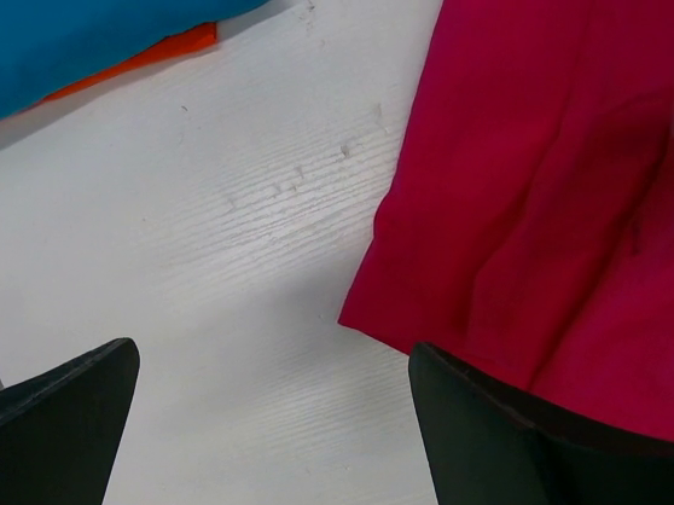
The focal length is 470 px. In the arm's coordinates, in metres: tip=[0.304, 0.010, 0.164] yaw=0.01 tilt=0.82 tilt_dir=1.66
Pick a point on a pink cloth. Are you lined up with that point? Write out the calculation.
Pink cloth: at (524, 253)
Spot straight below the gripper: (303, 308)
Offset right in the image ≈ 0.129 m
Offset up in the image ≈ 0.035 m
Image right, in the arm's axes = (cos(yaw), sin(yaw)) = (cos(0.01), sin(0.01)) = (1.000, 0.010)
Image up, in the arm's axes = (-sin(yaw), cos(yaw)) = (-0.010, 1.000)
Move = offset right × image right + offset up × image up = 0.129 × (1.000, 0.010) + 0.035 × (-0.010, 1.000) = (0.129, 0.036) m
Goal = tip + move = (0.304, 0.010) + (0.129, 0.036) = (0.433, 0.046) m
Length of the move = √(0.129² + 0.036²) = 0.134 m
Lined up (within 0.02 m)? 0.134 ≥ 0.02, so no
